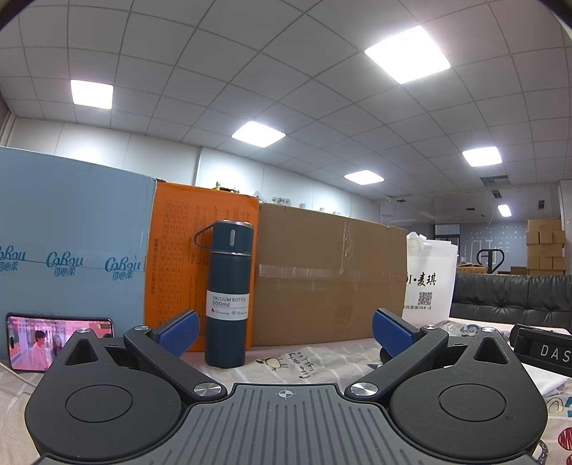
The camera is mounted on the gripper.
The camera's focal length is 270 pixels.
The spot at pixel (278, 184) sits 15.4 ft from the camera.
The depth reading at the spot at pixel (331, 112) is 9.1 ft.
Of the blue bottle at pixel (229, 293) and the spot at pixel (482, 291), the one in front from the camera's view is the blue bottle at pixel (229, 293).
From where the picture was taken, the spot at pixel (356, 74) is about 6.7 ft away.
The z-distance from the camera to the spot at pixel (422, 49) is 4.8 ft.
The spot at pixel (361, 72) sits 6.5 ft from the camera.
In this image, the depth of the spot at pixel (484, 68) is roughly 4.7 ft.
